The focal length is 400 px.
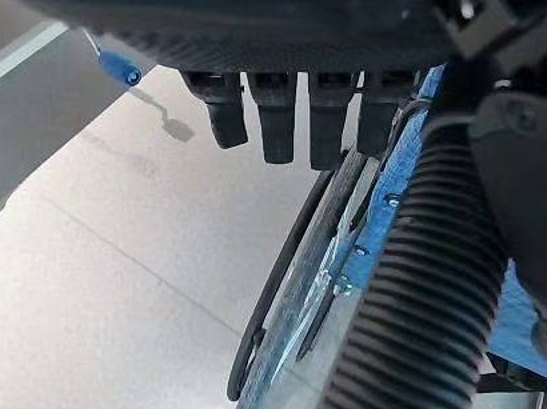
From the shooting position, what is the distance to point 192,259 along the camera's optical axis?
77.1 centimetres

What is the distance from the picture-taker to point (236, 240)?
78.7cm

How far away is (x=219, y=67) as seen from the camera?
8.4 centimetres

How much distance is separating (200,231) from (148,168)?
17.5 centimetres

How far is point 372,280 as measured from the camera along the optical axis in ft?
0.199

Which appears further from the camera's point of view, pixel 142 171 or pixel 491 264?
pixel 142 171

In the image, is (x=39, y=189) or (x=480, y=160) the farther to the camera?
(x=39, y=189)

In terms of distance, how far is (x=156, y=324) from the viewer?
0.724 meters

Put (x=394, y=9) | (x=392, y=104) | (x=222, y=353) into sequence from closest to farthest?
(x=394, y=9)
(x=392, y=104)
(x=222, y=353)

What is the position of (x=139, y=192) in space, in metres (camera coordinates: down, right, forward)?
(-0.024, -0.261, 0.824)

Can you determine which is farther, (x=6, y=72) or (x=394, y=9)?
(x=6, y=72)

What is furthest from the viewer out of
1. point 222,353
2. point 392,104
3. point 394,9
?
point 222,353

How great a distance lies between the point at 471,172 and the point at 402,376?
3.5cm

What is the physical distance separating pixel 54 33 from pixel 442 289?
103.5cm

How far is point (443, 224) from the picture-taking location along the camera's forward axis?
59mm

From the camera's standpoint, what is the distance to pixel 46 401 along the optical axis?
0.676 meters

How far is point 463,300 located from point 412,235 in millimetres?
12

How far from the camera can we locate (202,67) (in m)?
0.085

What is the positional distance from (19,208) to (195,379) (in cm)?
46.0

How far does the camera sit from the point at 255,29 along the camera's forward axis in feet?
0.204

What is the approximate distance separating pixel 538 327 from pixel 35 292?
0.826 metres

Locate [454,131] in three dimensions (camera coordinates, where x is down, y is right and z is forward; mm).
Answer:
(-13, 31, 67)

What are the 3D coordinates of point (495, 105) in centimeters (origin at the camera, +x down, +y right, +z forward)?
(-1.4, 3.2, 5.4)
